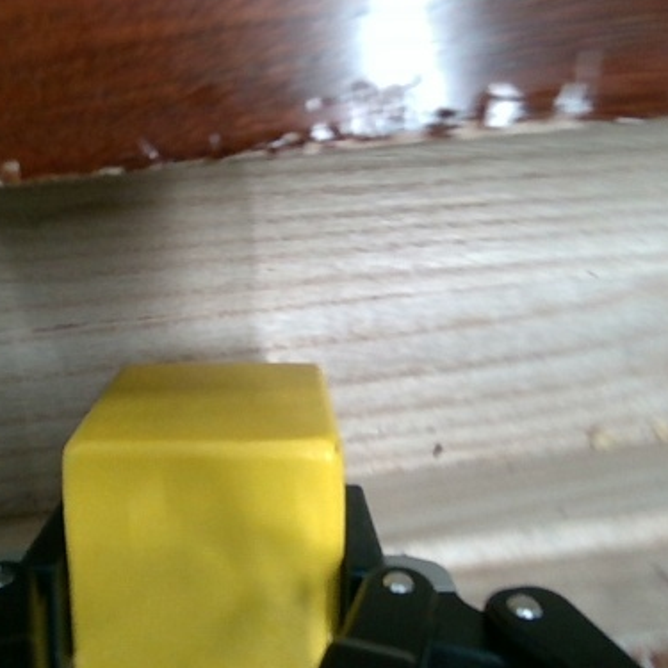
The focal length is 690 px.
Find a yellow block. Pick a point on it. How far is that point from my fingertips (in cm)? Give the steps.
Where the fingertips would meet: at (220, 522), depth ≈ 16.4 cm
Yellow block: at (203, 474), depth ≈ 12.3 cm
Forward = object depth − fingertip depth = 12.3 − 16.4 = -4.1 cm
Right of the fingertips ≈ 0.0 cm
Down from the fingertips ≈ -2.3 cm
Straight-line distance = √(forward² + right² + down²) = √((-4.1)² + 0.0² + (-2.3)²) = 4.7 cm
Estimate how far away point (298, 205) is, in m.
0.196
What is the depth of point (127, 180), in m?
0.191
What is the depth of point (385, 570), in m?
0.119
